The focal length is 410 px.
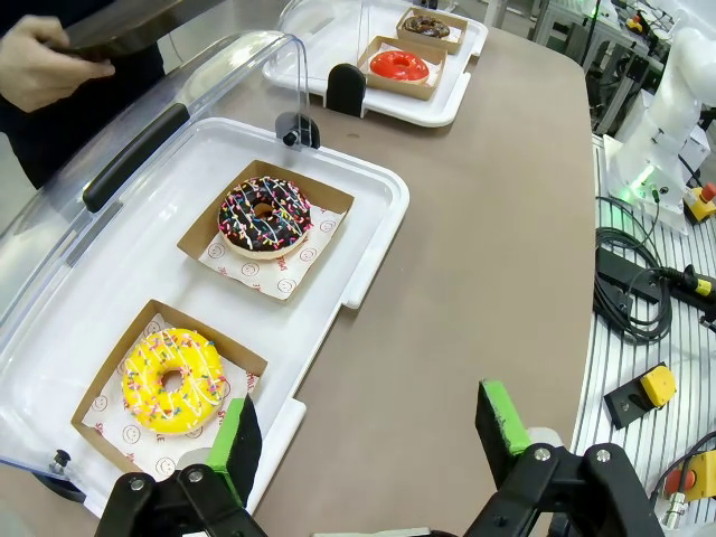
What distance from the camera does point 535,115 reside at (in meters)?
0.610

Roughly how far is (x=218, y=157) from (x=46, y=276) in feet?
1.114

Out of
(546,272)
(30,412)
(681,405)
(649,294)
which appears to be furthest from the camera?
(649,294)

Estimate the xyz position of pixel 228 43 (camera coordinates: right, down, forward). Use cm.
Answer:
(-12.0, -21.7, 32.5)

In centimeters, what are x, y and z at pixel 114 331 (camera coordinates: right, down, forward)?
(-24.2, 5.8, 35.2)

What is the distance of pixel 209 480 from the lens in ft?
0.286

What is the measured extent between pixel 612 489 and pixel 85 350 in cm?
42.5

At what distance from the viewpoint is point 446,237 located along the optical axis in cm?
45.0

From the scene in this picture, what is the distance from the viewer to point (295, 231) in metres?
0.392

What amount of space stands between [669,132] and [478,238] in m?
0.574

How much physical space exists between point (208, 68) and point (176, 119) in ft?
0.308

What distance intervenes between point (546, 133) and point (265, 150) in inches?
17.40

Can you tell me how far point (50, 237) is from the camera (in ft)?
0.629

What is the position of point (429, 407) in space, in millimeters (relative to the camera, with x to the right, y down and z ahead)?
(64, 120, 347)

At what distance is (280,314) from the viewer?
0.375 m

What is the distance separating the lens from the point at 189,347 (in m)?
0.314

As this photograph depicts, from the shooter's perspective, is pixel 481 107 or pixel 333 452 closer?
pixel 333 452

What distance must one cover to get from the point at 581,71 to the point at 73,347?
1061 mm

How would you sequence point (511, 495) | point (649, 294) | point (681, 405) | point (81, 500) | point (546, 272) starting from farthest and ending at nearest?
1. point (649, 294)
2. point (681, 405)
3. point (546, 272)
4. point (81, 500)
5. point (511, 495)

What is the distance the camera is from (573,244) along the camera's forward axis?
1.531 ft

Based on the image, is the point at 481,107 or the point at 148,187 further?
the point at 481,107

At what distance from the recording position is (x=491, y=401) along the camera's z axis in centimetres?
11.9

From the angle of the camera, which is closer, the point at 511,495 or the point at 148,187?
the point at 511,495
